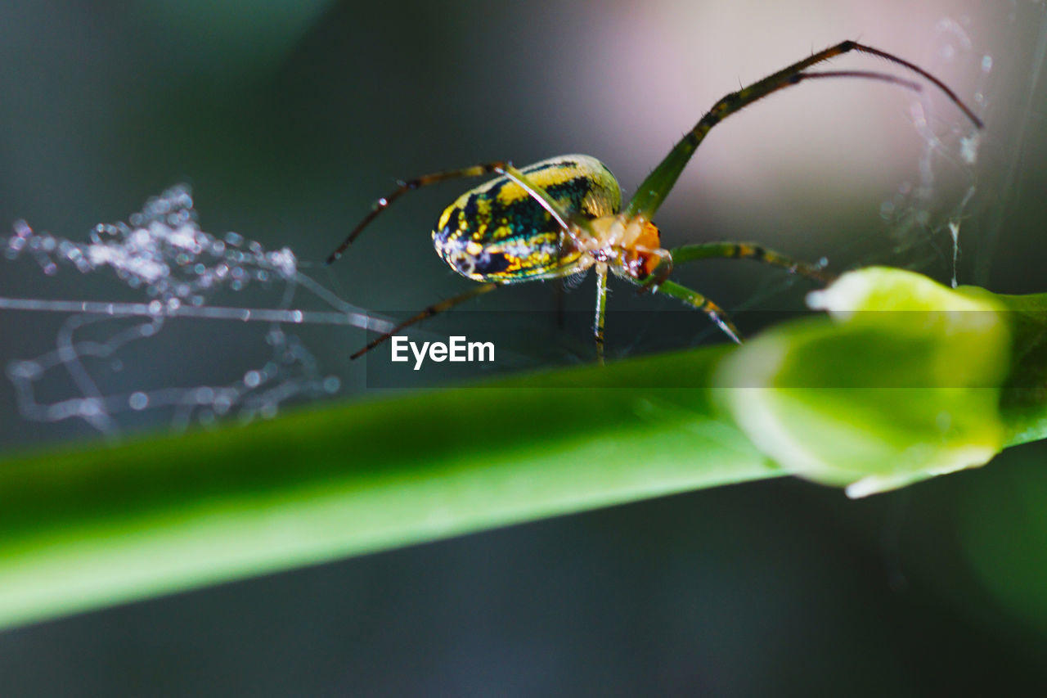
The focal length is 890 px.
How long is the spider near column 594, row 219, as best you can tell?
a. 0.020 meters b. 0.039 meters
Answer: a
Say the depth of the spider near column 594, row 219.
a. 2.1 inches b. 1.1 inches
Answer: b
